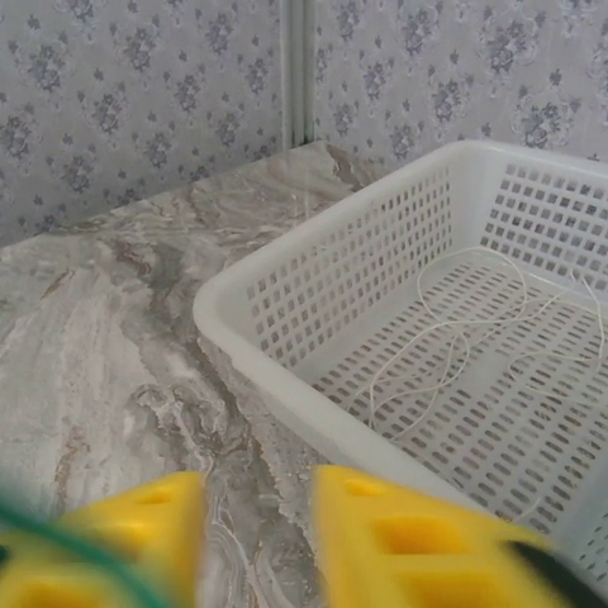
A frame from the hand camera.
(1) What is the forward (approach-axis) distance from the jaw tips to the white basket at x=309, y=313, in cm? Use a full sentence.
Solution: Ignoring sideways offset, the white basket at x=309, y=313 is ahead of the fingertips along the approach axis by 26.0 cm.
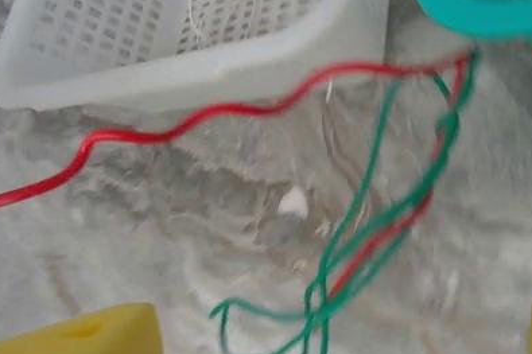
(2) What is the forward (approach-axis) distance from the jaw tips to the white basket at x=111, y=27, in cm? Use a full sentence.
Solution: Ignoring sideways offset, the white basket at x=111, y=27 is ahead of the fingertips along the approach axis by 31.0 cm.
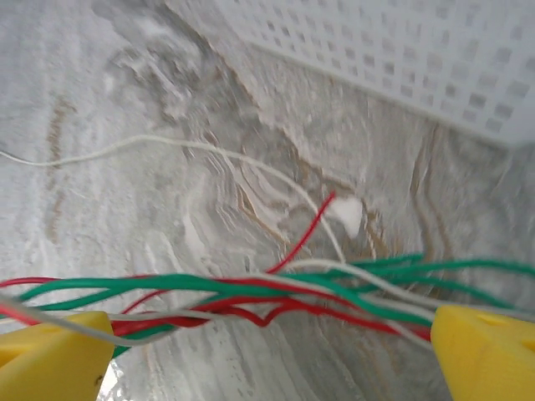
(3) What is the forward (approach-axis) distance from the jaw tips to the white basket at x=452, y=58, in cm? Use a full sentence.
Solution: Ignoring sideways offset, the white basket at x=452, y=58 is ahead of the fingertips along the approach axis by 6.5 cm.
